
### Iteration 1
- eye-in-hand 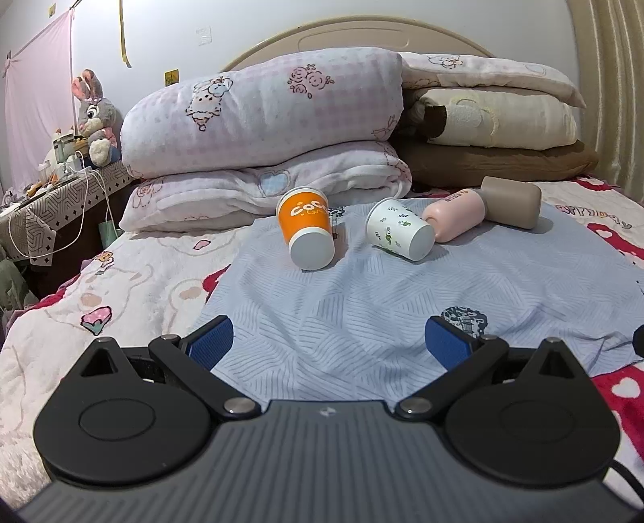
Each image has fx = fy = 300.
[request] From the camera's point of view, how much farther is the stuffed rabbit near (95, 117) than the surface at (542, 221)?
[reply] 50.2 cm
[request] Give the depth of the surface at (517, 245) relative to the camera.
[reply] 38.3 cm
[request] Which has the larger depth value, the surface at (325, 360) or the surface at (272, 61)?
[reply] the surface at (272, 61)

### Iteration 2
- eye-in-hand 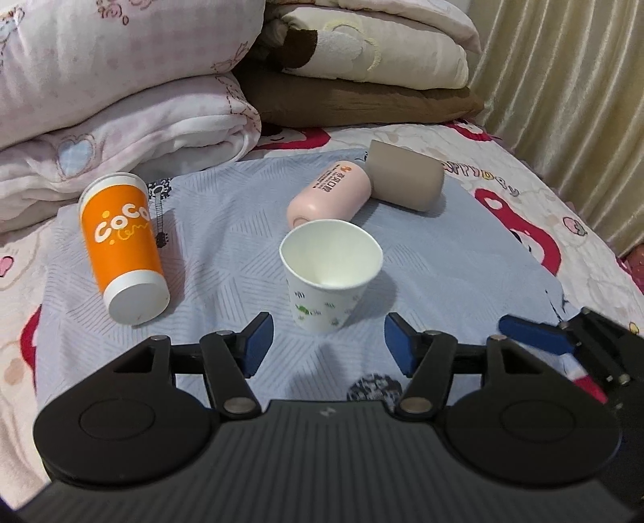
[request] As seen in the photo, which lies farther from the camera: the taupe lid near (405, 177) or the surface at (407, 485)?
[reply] the taupe lid near (405, 177)
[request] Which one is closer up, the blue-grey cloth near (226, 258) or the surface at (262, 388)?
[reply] the surface at (262, 388)
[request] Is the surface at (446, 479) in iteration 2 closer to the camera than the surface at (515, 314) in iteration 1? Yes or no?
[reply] yes
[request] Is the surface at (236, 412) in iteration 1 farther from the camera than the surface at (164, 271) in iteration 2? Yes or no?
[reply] no
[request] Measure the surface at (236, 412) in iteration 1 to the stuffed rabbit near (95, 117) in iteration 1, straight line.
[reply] 147.5 cm
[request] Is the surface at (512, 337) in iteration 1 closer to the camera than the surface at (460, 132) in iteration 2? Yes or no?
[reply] yes
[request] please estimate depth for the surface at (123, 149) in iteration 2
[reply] 30.6 cm
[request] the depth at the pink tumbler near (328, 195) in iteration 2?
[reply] 29.9 cm
